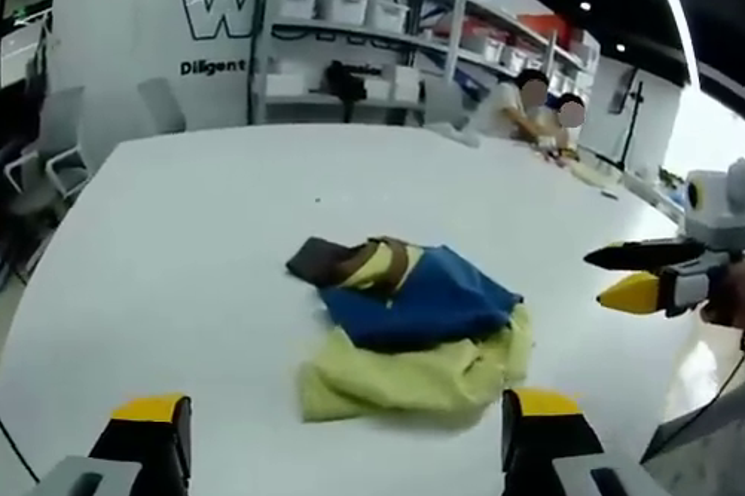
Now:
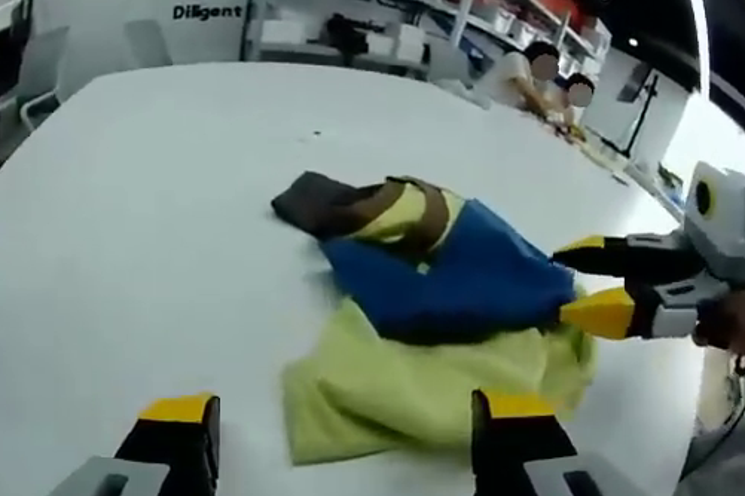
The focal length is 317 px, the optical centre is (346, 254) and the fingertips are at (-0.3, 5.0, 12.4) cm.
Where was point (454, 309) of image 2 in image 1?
[406, 328]
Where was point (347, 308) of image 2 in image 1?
[336, 331]
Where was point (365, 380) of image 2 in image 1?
[348, 372]
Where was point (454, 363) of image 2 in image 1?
[409, 363]
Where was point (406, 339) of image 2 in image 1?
[375, 349]
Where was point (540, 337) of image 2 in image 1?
[472, 345]
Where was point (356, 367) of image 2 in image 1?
[342, 365]
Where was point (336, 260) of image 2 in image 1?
[330, 302]
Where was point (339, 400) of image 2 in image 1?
[332, 383]
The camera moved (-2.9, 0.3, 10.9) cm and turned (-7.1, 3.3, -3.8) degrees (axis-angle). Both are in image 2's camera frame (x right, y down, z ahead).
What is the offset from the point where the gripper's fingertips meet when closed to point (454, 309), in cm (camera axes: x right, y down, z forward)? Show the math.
Same point in image 1: (406, 328)
Lens distortion: small
Corrected for the turn = (406, 328) rotated by (7.1, -3.3, 3.8) degrees = (383, 290)
Disparity in x = 383 - 454 = -71 px
Pixels from centre = 383 - 346 = 37 px
Depth = (focal length * move right - pixels from centre * move ahead) / disparity = (317 * (-2.9) - 37 * 10.9) / (-71) = (-919.3 - 403.3) / (-71) = -1322.6 / (-71) = 18.6 cm
Right of the camera: about 6.7 cm
Down from the camera: about 3.4 cm
Offset = (right, down, depth) - fingertips = (6.7, 3.4, 18.6) - (-0.3, 5.0, 12.4) = (7.0, -1.6, 6.2) cm
Would closing now pinch that exact spot? no
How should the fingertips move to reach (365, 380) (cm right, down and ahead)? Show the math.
Same point in image 1: (348, 372)
Lens distortion: too large to triangulate
Depth: about 15.0 cm
Right of the camera: about 1.0 cm
Down from the camera: about 6.3 cm
Offset = (right, down, depth) - fingertips = (1.0, 6.3, 15.0) - (-0.3, 5.0, 12.4) = (1.3, 1.3, 2.6) cm
Would closing now pinch that exact spot? no
